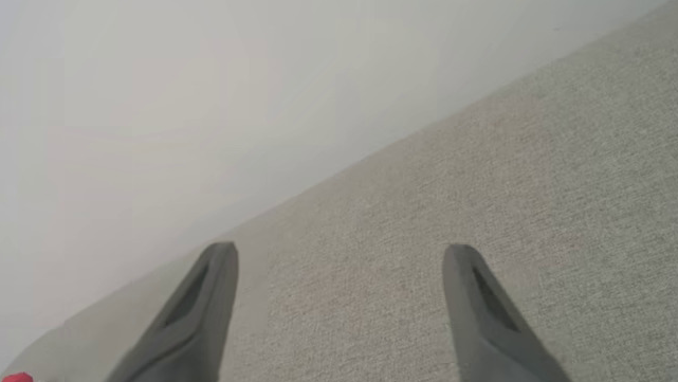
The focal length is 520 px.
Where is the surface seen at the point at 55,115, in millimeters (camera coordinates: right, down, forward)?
(-323, -86, 588)

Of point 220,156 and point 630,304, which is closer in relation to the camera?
point 630,304

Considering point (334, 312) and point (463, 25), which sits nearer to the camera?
point (334, 312)

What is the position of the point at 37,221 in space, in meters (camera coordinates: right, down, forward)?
(-0.395, 0.040, 0.681)

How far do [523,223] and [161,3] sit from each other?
412 mm

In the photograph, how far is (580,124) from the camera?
287mm

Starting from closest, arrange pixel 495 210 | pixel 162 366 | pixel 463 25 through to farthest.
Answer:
1. pixel 162 366
2. pixel 495 210
3. pixel 463 25

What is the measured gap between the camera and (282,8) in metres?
0.501

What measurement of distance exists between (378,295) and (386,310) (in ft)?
0.046

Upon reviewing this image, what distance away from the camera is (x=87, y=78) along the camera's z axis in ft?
1.831

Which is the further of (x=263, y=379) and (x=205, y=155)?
(x=205, y=155)

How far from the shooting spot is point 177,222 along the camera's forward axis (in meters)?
0.669

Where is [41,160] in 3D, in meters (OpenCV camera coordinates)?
(-0.359, -0.037, 0.624)

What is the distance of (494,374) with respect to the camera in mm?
80

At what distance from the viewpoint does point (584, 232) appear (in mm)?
240

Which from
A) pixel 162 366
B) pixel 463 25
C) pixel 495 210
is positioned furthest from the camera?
pixel 463 25

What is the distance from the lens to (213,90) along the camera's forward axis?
1.831ft

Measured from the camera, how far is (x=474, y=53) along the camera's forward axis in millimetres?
512

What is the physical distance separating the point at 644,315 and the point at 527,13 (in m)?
0.362

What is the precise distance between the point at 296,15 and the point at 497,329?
46.7 cm

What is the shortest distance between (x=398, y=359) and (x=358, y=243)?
96 millimetres

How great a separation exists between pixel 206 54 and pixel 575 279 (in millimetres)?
428

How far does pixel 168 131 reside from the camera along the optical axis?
1.938 ft
